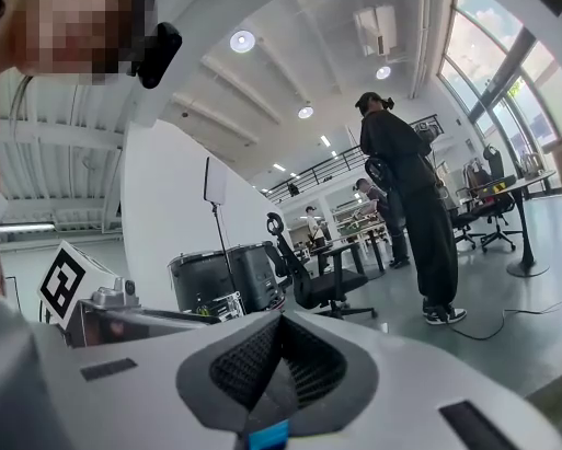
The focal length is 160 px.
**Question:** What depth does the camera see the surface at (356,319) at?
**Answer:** It's 1.332 metres away.

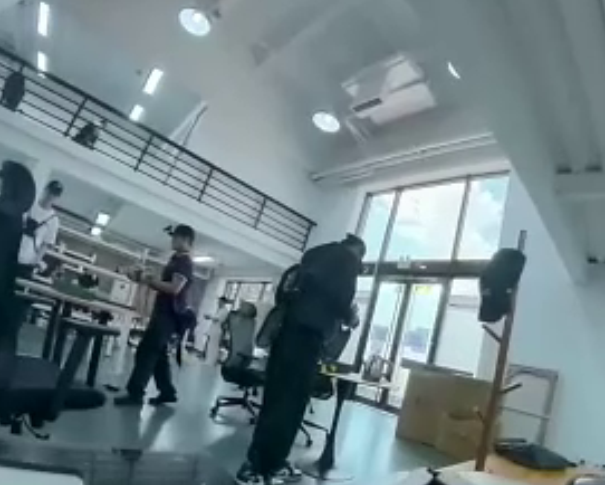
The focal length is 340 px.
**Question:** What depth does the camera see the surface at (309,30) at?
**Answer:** It's 5.810 metres away.

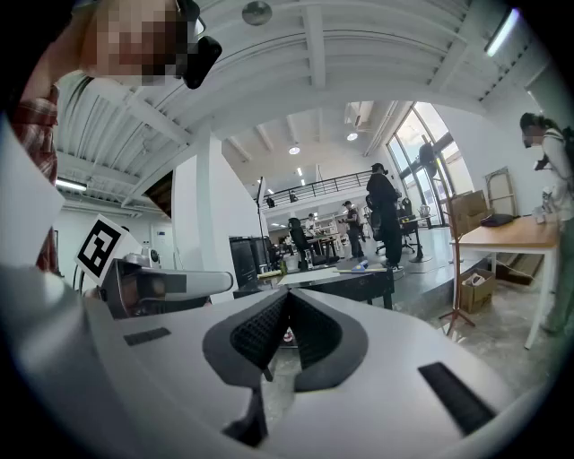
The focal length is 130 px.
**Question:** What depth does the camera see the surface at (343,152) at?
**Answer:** It's 6.674 metres away.

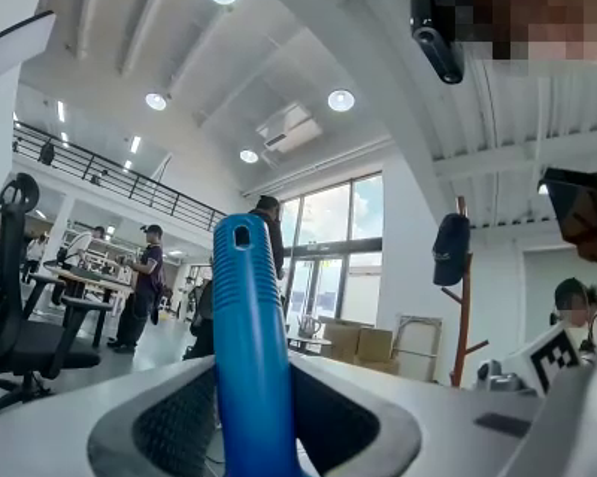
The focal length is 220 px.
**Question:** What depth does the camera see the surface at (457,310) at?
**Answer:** It's 3.172 metres away.

